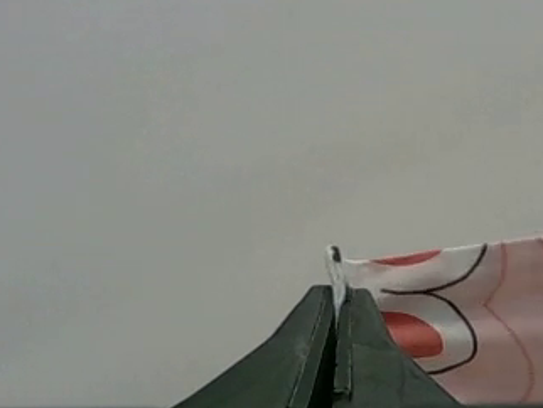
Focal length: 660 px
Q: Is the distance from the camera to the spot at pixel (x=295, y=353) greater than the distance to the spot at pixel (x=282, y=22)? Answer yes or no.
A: No
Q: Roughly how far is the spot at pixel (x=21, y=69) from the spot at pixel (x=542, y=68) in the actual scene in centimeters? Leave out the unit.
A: 34.7
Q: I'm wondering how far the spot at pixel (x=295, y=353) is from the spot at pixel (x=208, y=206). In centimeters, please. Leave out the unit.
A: 35.5
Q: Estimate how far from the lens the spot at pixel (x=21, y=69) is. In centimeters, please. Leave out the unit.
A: 42.8
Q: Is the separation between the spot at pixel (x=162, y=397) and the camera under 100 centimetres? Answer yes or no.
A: Yes
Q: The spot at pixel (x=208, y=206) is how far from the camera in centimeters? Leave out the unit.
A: 45.2
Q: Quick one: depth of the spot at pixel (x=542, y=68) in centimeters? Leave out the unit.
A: 45.6
